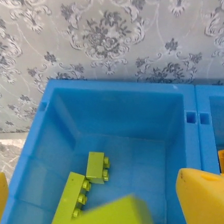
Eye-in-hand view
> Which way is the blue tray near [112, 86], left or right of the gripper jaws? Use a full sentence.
With the gripper as reference, the blue tray near [112, 86] sits to the right.
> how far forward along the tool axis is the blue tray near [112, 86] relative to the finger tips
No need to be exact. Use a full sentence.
To be level with the blue tray near [112, 86], the gripper must still advance 13 centimeters.
